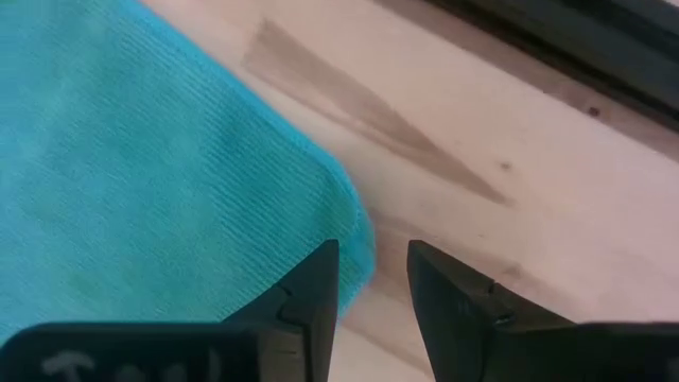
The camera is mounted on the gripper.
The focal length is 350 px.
<question>How much do the fingers need to go left or right to get in line with the teal towel seen at (173, 196)? Roughly is fine.</question>
<answer>Left 7 cm</answer>
<question>Question for the scene: gripper goes 5 cm ahead in its facing direction — is the teal towel seen at (173, 196) still beyond it? (Y/N)</question>
<answer>N</answer>
<question>What's the vertical misalignment between the gripper heading and the teal towel seen at (173, 196), seen in the wrist cam? Roughly is fine.</question>
<answer>Up 1 cm</answer>
